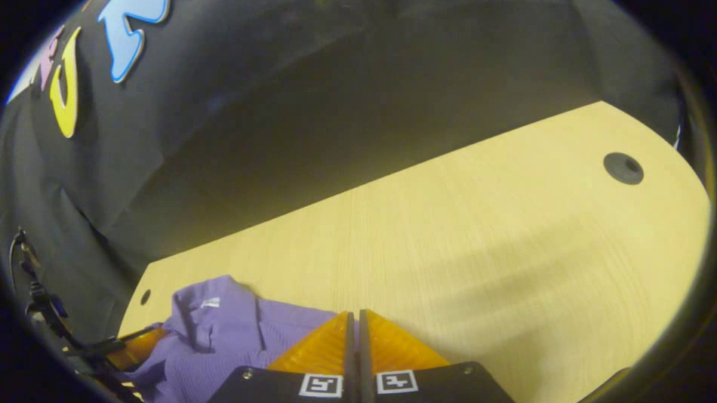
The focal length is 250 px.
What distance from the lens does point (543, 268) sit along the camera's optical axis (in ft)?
0.454

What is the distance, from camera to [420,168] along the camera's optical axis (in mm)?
297

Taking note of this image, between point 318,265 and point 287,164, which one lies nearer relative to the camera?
point 318,265

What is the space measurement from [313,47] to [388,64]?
80 millimetres

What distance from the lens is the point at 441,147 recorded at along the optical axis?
288 mm

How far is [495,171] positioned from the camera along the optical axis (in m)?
0.235

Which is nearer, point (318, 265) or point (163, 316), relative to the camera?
point (318, 265)

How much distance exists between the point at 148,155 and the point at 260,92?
246 millimetres

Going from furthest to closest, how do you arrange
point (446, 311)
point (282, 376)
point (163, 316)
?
point (163, 316)
point (446, 311)
point (282, 376)

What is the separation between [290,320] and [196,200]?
286 mm

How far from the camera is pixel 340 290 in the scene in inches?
8.35

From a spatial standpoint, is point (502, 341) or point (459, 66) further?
point (459, 66)

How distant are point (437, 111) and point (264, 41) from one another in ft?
0.692

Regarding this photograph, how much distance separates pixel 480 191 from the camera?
227 mm

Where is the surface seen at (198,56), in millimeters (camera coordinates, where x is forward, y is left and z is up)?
(183, 182, 190)

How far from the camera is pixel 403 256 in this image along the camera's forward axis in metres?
0.212

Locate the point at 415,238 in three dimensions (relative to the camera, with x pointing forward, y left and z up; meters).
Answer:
(0.222, -0.054, -0.039)

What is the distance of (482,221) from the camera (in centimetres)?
20.0

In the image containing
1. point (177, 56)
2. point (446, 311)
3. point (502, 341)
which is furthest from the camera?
point (177, 56)

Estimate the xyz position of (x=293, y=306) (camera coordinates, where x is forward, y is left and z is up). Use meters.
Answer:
(0.205, 0.061, -0.114)

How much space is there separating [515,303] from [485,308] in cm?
2.3

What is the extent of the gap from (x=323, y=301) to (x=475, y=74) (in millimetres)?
317

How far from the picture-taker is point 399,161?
302 millimetres
